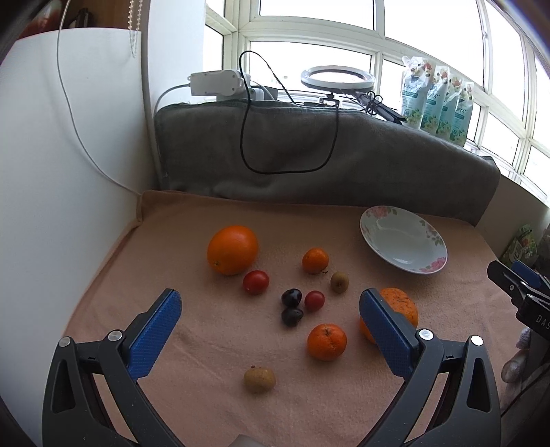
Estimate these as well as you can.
Which has more distance from the camera: the point at <220, 407> or the point at <268, 158>?
Answer: point at <268, 158>
Checking: how far is the point at <268, 158> from the point at <273, 216>? (in metres) No need to be exact. Just the number.
Answer: 0.11
Camera distance of the point at <273, 216>? (in metres) No need to be exact. Just the number.
Answer: 0.39
Please tell me the depth of the point at <173, 59> as seen from the camera. (in metres) No need to be exact. Just the number.
Answer: 0.33
How far does the camera sit from the point at <126, 379>? (in metres) No need to be exact. Just the number.
Answer: 0.04
How far is the point at <149, 116> from me, looking through this camera? (in metres) No need to be exact. Just the number.
Answer: 0.33
Let me know the depth of the point at <237, 399>. (in metres) No need to be exact. Just the number.
Answer: 0.15
